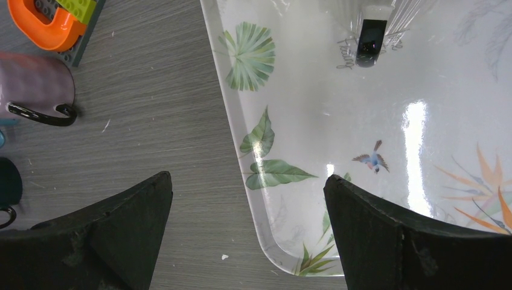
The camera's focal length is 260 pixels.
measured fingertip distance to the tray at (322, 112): 5.5 inches
